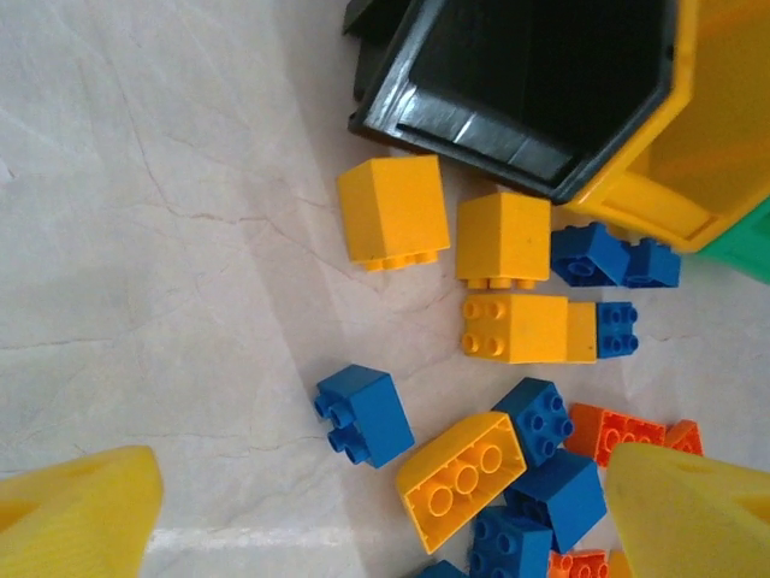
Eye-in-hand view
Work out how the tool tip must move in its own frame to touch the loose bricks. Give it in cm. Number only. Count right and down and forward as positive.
(+4, +10, +9)
